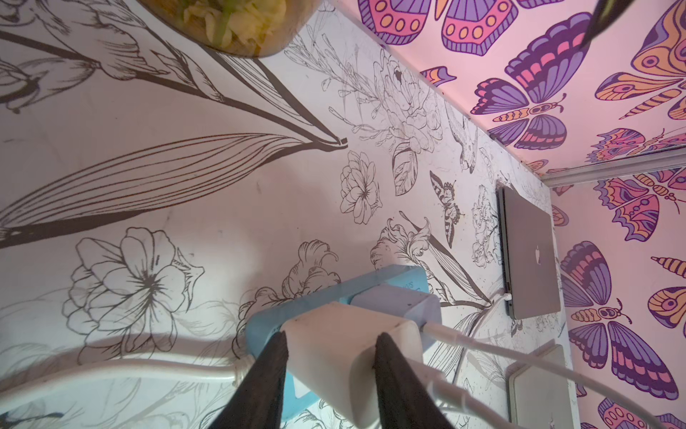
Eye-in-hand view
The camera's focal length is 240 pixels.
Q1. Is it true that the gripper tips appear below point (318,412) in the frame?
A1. no

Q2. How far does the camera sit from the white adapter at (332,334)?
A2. 10.8 centimeters

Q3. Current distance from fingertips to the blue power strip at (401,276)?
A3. 12.2 centimeters

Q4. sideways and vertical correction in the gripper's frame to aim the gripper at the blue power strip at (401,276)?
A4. 5.9 centimeters right, 5.0 centimeters down

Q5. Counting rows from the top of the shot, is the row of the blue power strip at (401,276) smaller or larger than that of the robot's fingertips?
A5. smaller

